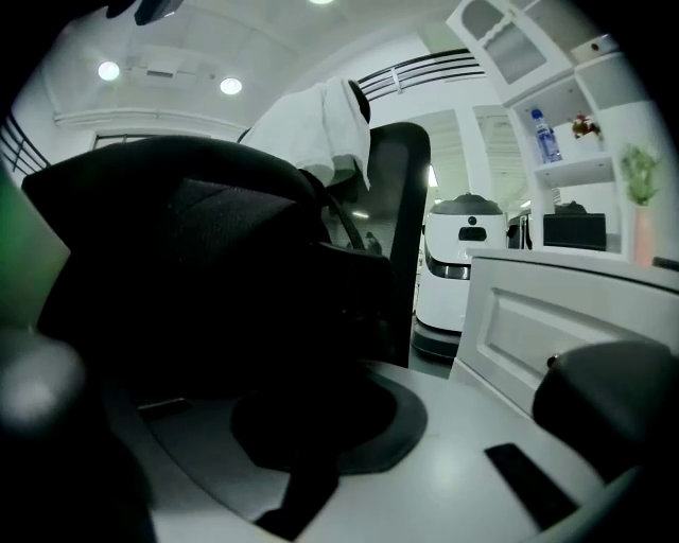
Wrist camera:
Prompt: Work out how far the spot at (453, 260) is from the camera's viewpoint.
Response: 83 cm.

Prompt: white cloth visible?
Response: Yes.

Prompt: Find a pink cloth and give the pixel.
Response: No pink cloth visible.

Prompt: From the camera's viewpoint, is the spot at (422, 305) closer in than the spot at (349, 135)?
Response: No.

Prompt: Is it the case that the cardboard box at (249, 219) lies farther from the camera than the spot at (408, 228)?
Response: Cardboard box not found.

